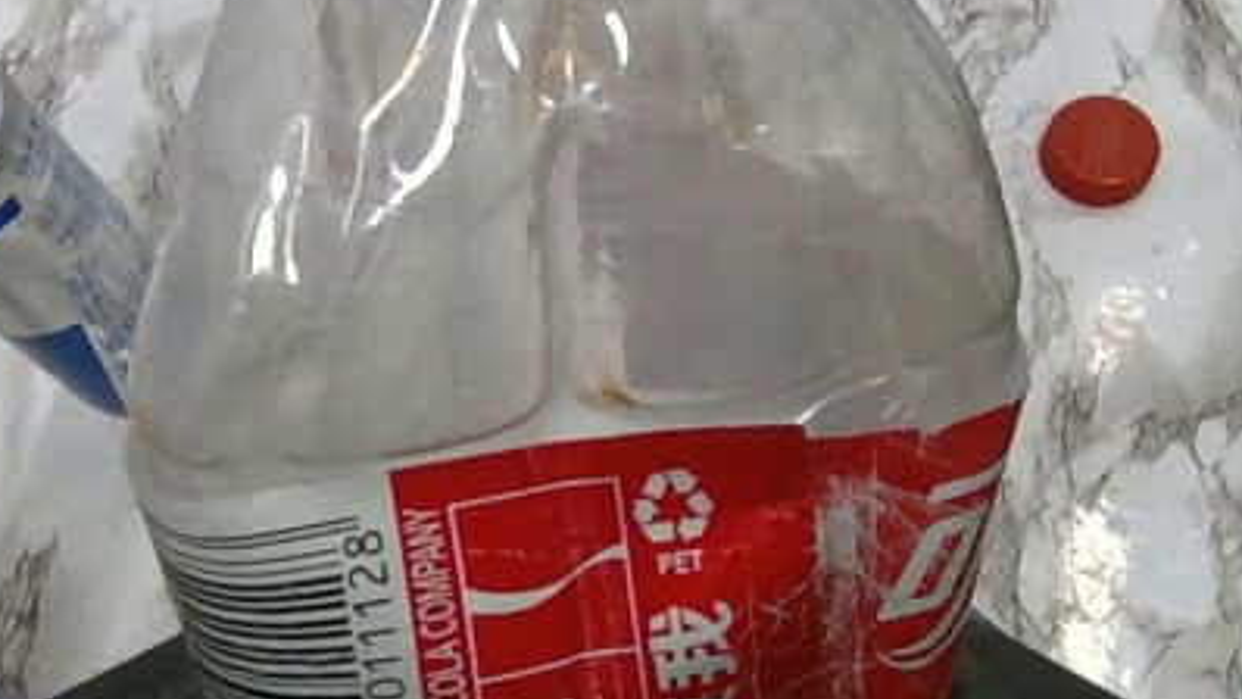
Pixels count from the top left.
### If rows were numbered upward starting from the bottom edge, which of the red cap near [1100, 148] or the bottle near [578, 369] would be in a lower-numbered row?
the bottle

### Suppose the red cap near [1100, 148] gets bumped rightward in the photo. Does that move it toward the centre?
no

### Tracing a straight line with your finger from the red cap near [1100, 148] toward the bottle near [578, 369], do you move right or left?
left

